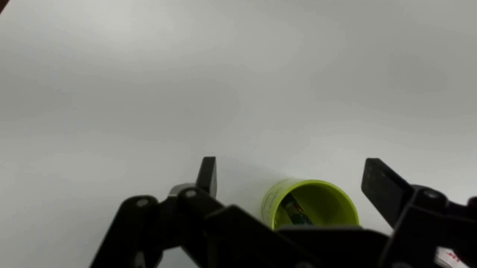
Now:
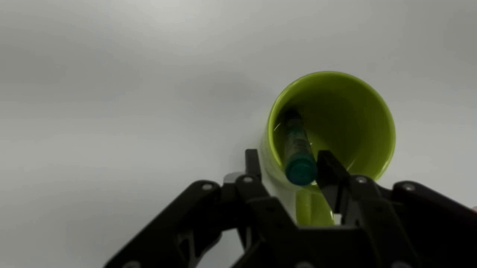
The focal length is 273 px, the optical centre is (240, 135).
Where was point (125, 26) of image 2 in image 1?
[131, 131]
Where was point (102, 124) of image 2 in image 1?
hidden
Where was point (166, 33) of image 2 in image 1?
[167, 132]
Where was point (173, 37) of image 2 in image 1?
[173, 135]
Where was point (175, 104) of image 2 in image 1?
hidden
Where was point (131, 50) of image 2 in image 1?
[140, 152]
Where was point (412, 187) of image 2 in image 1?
on the gripper
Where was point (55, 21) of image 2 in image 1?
[68, 136]
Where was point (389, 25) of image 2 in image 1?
[345, 96]
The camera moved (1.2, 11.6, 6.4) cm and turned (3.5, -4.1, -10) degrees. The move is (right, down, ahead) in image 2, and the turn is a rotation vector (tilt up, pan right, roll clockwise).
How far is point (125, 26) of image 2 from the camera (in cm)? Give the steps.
Same point in image 1: (131, 131)
Lens distortion: small
Without the rotation = (131, 131) rotated by (-3.5, 4.1, 10) degrees = (154, 131)
Parallax in y = 131 - 26 = 105 px
Pixels from centre = 131 - 135 = -4 px
Depth = (focal length * move down - pixels from centre * move ahead) / parallax = (273 * 11.6 - (-4) * 6.4) / 105 = (3166.8 - (-25.6)) / 105 = 3192.4 / 105 = 30.4 cm
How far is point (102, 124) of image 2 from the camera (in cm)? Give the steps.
Same point in image 1: hidden, so can't triangulate
Depth ≈ 28.3 cm
